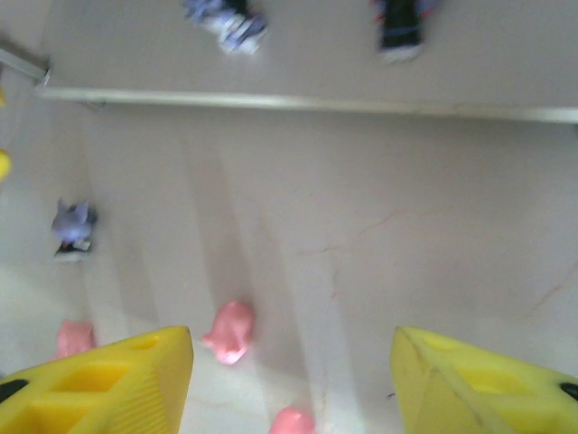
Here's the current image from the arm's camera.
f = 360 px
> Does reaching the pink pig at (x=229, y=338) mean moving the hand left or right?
Left.
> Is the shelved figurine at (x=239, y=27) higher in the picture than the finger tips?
Yes.
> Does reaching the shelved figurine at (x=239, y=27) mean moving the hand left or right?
Left.
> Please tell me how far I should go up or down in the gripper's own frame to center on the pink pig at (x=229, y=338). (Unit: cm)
It's 13 cm down in the gripper's frame.
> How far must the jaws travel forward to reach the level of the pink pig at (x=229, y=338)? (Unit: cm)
The pink pig at (x=229, y=338) is 13 cm ahead.
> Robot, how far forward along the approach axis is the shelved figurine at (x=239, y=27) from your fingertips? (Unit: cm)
Roughly 20 cm ahead of the tips.
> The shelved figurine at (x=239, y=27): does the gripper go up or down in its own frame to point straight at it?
Shift up.
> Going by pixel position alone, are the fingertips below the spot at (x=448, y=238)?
Yes.
